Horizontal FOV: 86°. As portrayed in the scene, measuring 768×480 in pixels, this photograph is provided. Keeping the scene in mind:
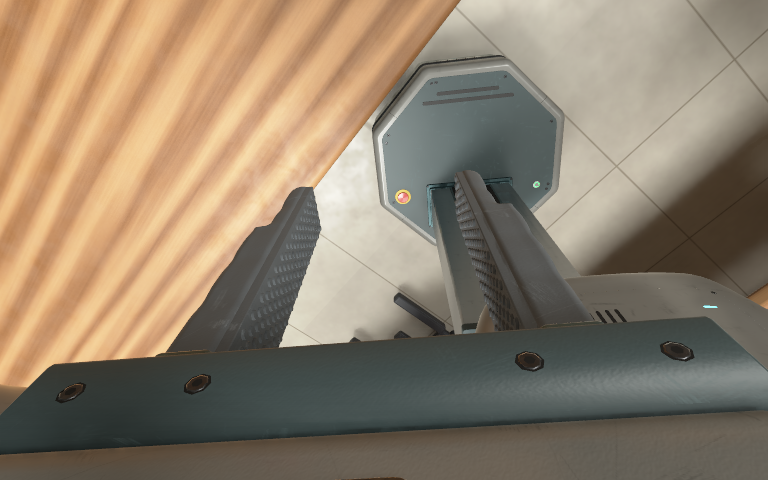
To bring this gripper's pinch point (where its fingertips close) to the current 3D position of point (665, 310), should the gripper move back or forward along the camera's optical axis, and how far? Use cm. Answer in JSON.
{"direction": "forward", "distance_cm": 15.4}

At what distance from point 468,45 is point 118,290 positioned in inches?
46.33

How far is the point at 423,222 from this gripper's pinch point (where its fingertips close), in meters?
1.11

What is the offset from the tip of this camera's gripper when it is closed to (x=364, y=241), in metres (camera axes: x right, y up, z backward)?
(-0.078, -0.025, -1.433)

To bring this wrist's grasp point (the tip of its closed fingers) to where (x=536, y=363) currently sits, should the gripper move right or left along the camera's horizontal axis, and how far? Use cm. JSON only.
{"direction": "right", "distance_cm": 2.5}

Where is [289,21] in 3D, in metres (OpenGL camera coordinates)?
(-0.133, 0.308, -0.585)

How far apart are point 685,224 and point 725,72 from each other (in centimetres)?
54.1

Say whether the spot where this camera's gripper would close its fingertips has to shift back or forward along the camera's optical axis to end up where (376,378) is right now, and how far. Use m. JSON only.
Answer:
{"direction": "back", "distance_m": 0.136}

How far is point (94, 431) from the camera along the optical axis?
0.07 m

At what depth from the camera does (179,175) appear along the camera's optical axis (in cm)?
69.1

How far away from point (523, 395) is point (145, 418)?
0.06 m

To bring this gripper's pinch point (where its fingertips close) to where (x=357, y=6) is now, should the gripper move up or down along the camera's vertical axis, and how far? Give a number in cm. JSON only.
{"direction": "up", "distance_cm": 30.4}

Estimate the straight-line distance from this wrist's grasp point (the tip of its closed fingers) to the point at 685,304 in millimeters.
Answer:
319

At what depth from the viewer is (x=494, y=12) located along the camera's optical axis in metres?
1.27

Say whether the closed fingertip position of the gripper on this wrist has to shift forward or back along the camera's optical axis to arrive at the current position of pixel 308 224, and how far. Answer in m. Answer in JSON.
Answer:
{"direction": "back", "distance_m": 0.020}

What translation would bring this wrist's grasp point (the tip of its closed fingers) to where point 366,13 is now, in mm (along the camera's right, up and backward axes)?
(-25, 297, -372)

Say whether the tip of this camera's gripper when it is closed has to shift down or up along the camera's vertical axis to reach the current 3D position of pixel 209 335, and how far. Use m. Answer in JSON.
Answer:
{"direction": "down", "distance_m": 0.043}

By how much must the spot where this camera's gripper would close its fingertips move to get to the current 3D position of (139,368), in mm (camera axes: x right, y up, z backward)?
(-48, -44, 127)

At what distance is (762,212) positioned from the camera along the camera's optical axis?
5.103 feet

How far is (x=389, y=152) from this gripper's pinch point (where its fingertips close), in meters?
1.03
